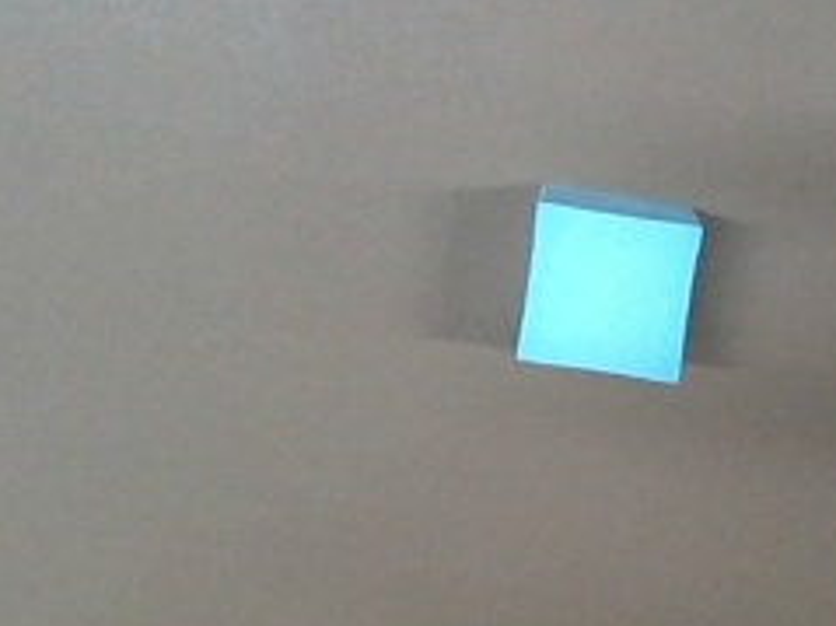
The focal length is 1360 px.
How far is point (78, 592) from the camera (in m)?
0.58
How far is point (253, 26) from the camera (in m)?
0.54
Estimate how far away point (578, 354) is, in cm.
50.2
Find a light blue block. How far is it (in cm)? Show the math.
Pixel: (610, 257)
Opposite edges: (530, 271), (689, 296)
Size in the image = √((689 − 530)² + (296 − 271)²) = 161 px
Physical size ≈ 5.9 cm
Depth = focal length × physical size / size in the image = 1360 × 5.9 / 161 = 49.8 cm
